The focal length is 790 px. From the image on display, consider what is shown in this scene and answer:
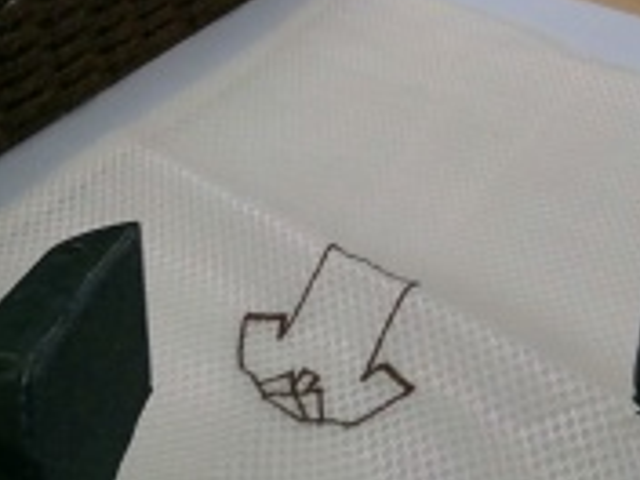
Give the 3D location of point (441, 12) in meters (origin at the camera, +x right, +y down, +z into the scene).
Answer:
(0.062, -0.116, 0.400)

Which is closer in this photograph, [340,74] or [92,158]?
[92,158]

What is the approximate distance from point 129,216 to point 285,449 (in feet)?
0.385

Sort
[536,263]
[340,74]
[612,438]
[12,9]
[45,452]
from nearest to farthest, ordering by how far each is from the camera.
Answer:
[45,452], [612,438], [536,263], [12,9], [340,74]

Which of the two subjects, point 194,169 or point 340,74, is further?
point 340,74

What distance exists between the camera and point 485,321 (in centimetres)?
25.0

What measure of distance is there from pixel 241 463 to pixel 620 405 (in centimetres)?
11.1

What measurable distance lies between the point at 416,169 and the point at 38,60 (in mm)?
163

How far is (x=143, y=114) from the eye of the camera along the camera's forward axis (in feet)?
1.151

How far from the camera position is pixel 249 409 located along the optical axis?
0.237m

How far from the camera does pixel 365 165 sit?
0.318 m

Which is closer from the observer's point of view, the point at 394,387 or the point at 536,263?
the point at 394,387

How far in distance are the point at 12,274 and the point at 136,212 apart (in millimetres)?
49

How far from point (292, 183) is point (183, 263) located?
0.057 metres

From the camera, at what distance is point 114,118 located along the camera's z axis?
351 mm

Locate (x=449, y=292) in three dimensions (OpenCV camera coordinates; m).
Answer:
(0.044, 0.018, 0.268)

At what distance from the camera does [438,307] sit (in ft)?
0.840

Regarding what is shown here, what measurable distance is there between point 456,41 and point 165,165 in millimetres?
158

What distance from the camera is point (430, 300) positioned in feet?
0.847

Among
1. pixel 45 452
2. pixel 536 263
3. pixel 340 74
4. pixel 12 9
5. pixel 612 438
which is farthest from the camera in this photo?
pixel 340 74

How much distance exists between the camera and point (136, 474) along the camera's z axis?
22.2cm

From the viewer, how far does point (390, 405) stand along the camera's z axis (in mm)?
236

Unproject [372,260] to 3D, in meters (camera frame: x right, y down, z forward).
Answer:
(0.019, 0.007, 0.280)
